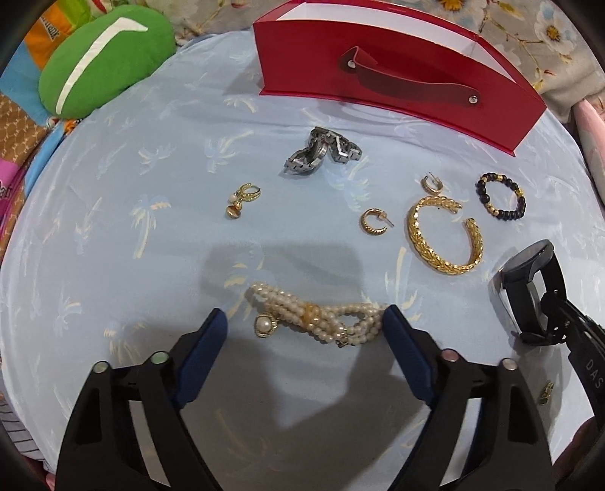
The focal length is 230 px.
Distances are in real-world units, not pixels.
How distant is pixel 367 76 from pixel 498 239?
171 mm

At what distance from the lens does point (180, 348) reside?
0.245ft

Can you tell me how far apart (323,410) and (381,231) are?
10.8 centimetres

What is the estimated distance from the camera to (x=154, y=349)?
0.357 ft

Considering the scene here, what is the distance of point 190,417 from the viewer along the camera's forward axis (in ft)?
0.30

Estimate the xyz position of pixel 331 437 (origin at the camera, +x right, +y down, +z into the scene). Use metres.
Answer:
(0.015, 0.099, 0.089)

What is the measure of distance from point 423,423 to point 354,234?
4.84 inches

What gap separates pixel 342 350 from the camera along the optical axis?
0.11m

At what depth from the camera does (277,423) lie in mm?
93

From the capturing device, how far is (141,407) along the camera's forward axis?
90mm

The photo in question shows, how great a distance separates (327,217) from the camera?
14.5 cm

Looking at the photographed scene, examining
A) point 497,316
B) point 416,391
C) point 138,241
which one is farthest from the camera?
point 138,241

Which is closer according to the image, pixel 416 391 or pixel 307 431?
pixel 416 391

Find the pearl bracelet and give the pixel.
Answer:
[318, 316]

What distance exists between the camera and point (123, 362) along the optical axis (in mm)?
103

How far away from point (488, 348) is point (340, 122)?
21.7cm

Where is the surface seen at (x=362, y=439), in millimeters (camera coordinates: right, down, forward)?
(31, 101, 88)

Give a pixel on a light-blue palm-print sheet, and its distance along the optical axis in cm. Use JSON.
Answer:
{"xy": [113, 234], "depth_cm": 14.4}

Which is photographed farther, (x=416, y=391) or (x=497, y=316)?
(x=497, y=316)
